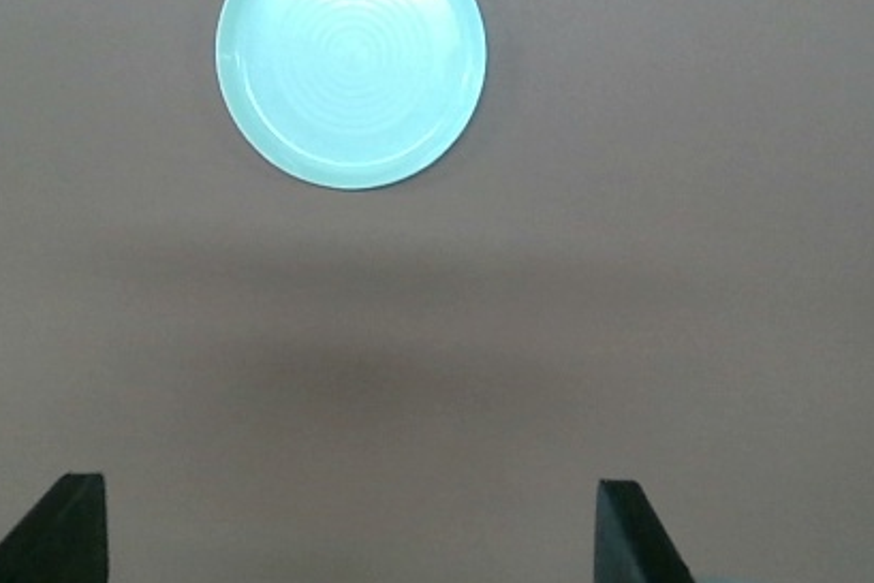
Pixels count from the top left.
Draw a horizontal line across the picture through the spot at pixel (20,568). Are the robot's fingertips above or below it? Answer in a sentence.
The robot's fingertips appear above the spot at pixel (20,568) in the picture.
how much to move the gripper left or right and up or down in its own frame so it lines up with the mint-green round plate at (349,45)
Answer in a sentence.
You'd move 1.2 inches left and 4.8 inches up.
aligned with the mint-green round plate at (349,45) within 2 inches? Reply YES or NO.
NO
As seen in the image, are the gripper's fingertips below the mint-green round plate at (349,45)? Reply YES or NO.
YES.
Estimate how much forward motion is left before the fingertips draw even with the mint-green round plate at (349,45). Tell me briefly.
16.9 inches along the approach axis.
